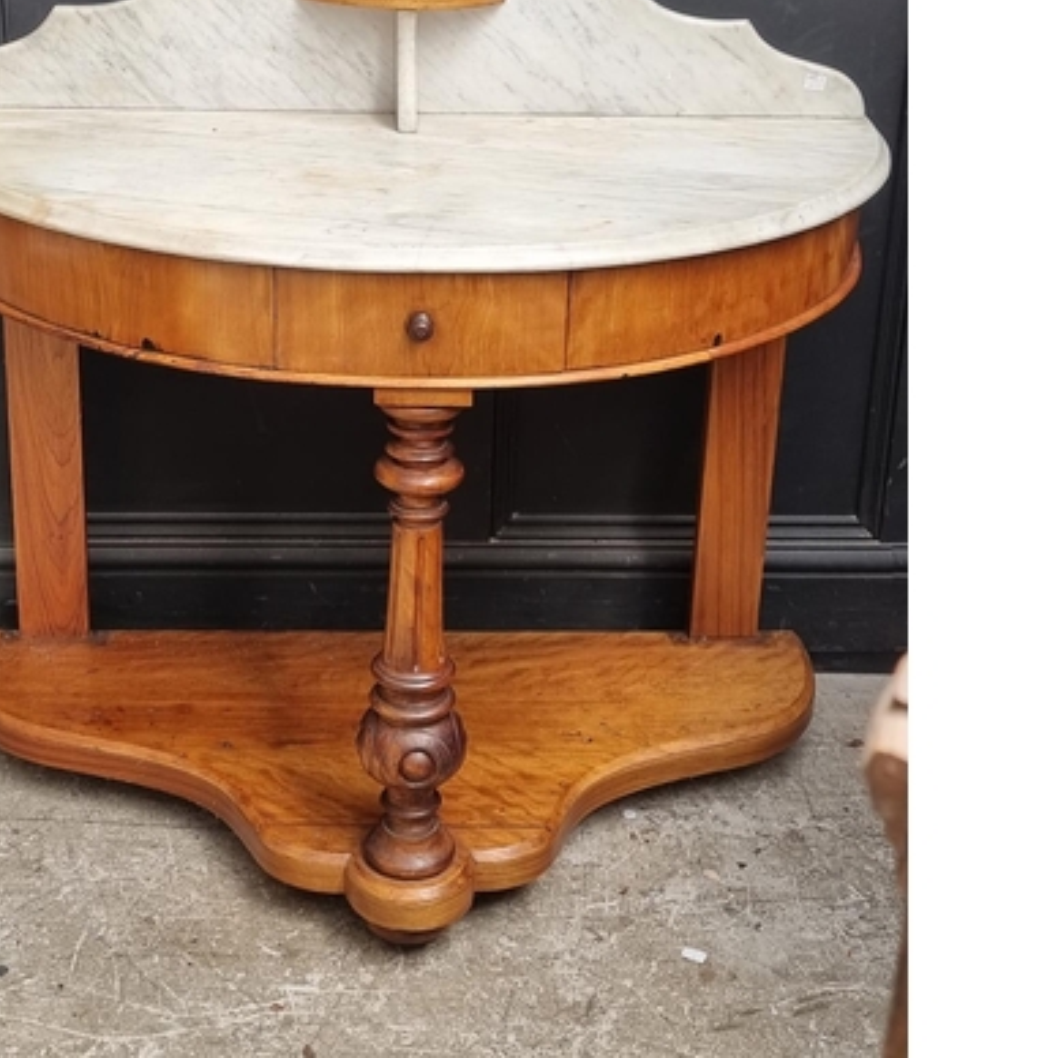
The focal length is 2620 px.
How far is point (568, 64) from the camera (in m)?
2.95
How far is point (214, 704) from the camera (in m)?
3.10
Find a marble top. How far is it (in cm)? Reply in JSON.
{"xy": [331, 151], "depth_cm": 277.5}
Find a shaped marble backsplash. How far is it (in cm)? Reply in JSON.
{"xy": [350, 53], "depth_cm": 295.1}
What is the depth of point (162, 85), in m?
2.96
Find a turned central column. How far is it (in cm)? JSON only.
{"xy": [413, 691], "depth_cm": 271.4}
